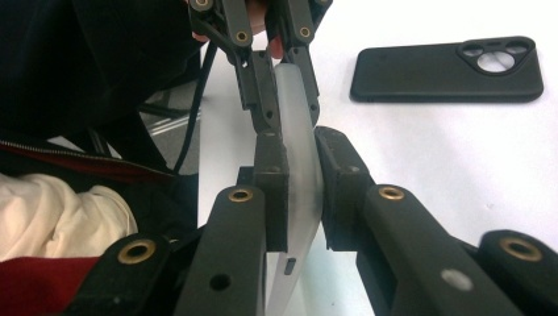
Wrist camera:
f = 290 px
### how far apart the spot at (x=379, y=70) and the spot at (x=454, y=120)
[a] 43 centimetres
[b] 20 centimetres
[c] 10 centimetres
[c] 10 centimetres

### Is distance camera to the spot at (x=482, y=194) smaller than 15 centimetres?
[a] Yes
[b] No
[b] No

### What is the distance between the camera and the spot at (x=379, y=70)?
[a] 65 centimetres
[b] 31 centimetres
[c] 15 centimetres
[b] 31 centimetres

### farther from camera: the spot at (x=177, y=121) or the spot at (x=454, y=120)?
[a] the spot at (x=454, y=120)
[b] the spot at (x=177, y=121)
[b] the spot at (x=177, y=121)

